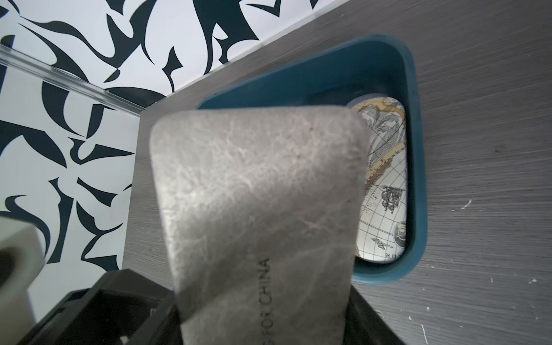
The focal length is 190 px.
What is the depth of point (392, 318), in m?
0.225
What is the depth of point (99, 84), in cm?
59.6
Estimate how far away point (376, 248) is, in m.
0.188
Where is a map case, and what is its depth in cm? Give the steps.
Pixel: (385, 185)
Endpoints: (378, 97), (382, 263)
Apparent span = √((382 − 378)² + (263 − 97)²) = 166 px
Real span ≈ 15.7 cm
Distance = focal length × real span ÷ apparent span = 190 × 15.7 ÷ 166 = 18.0 cm
